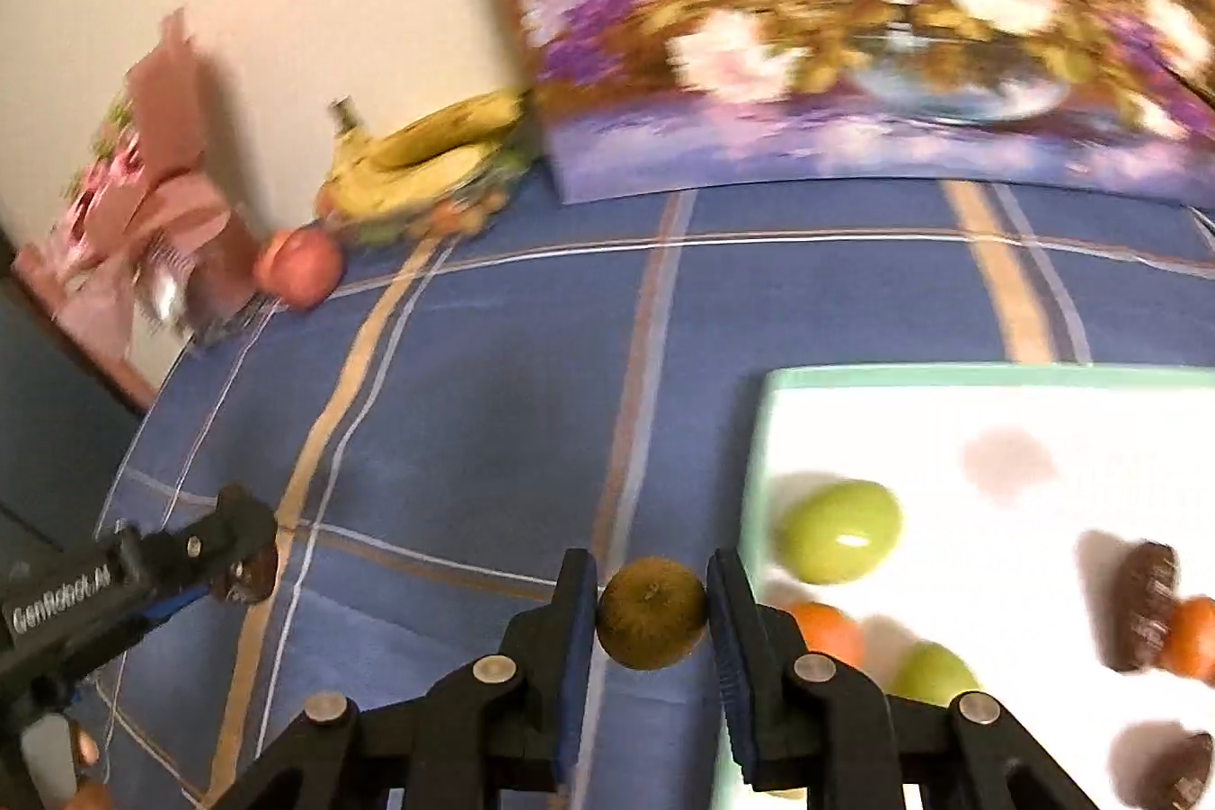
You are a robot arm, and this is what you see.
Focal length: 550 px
To centre the pear-shaped green fruit near (835, 534) in the photo, should the camera be panned right or left? -> Right
In a left-to-right mirrored copy of this picture, which half holds the part of the white tray near (1024, 477): left or right? -> Left
If a sonar at the camera pinged, whose echo would come back last, the pear-shaped green fruit near (835, 534) or the small round brown fruit near (655, 602)? -> The pear-shaped green fruit
If you kept only the pixel columns with index below width / 2, would the pear-shaped green fruit near (835, 534) still be visible? -> No
